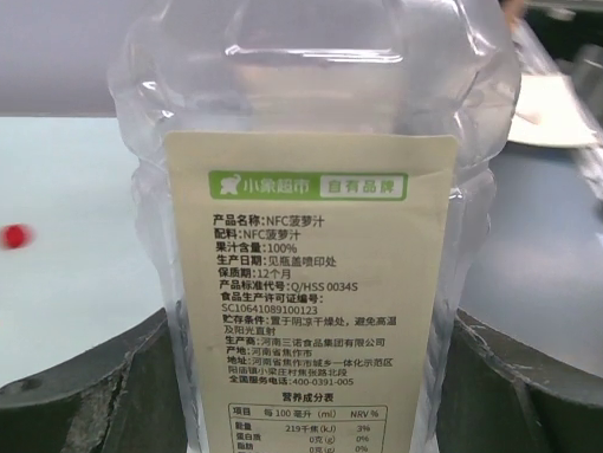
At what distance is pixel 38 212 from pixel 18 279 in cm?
10.7

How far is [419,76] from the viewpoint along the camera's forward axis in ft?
0.282

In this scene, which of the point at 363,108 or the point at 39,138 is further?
the point at 39,138

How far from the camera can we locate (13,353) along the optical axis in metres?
0.500

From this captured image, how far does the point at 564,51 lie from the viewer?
1379 mm

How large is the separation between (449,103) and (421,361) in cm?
5.5

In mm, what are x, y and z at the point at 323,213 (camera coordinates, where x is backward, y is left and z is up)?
(-89, -4, 2)

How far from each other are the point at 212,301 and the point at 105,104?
818mm

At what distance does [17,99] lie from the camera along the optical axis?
79.7cm

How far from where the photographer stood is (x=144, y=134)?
0.090m

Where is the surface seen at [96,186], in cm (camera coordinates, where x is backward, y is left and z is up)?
(-66.3, 28.9, 5.6)

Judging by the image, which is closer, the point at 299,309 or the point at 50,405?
the point at 50,405

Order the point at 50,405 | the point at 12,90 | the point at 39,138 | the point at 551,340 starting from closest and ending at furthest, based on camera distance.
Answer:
1. the point at 50,405
2. the point at 551,340
3. the point at 39,138
4. the point at 12,90

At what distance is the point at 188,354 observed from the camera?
10.6 cm

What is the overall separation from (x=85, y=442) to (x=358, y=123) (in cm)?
7.1

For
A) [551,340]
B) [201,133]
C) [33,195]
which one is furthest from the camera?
[33,195]

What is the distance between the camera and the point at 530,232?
25.84 inches

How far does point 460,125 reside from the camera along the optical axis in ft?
0.291

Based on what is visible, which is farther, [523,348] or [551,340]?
[551,340]

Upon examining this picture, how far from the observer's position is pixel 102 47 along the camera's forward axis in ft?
2.435

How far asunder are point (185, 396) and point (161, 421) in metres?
0.015

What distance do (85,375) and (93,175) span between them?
0.656 meters

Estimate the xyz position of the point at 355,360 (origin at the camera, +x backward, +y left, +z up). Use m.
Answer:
(-0.101, -0.012, -0.030)
